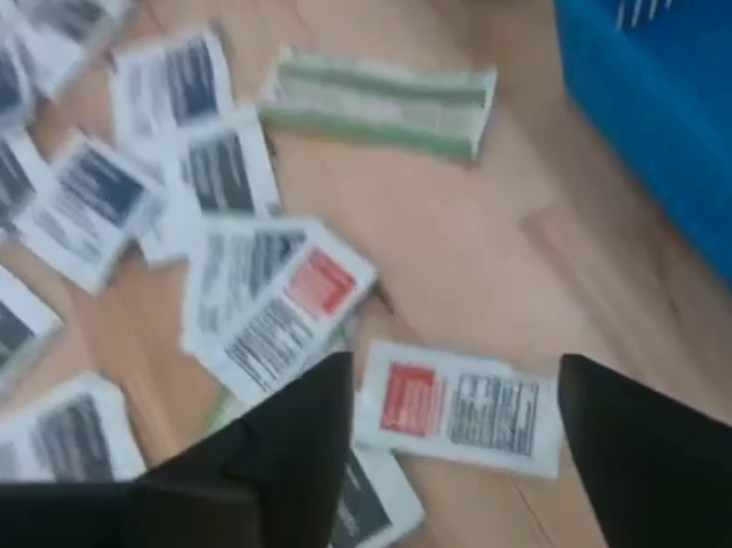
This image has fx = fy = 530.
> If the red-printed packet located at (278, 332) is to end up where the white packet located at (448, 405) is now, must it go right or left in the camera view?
right
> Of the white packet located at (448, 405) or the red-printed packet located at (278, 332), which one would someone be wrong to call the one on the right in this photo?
the red-printed packet
